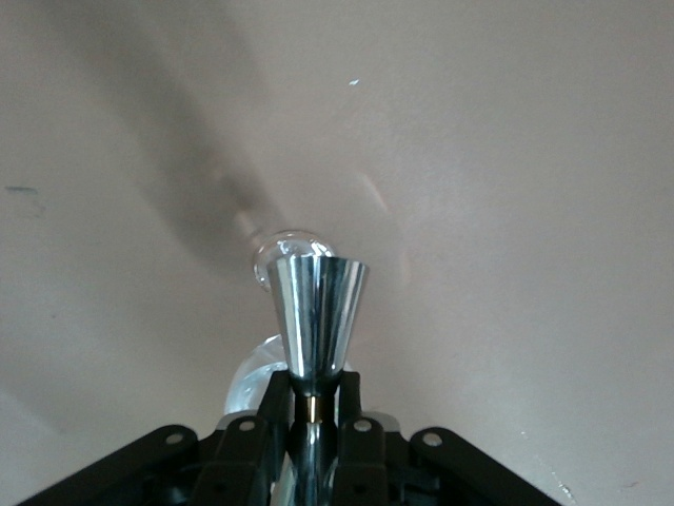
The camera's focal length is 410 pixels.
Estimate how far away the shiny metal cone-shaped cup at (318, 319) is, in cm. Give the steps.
Physical span ≈ 4.9 cm
Endpoints: (318, 256), (318, 395)
Apparent span = 395 − 256 = 139 px
Distance = focal length × physical span ÷ apparent span = 410 × 4.9 ÷ 139 = 14.5 cm
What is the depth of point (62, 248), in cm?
31.8
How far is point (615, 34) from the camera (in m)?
0.268
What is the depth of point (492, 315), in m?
0.403
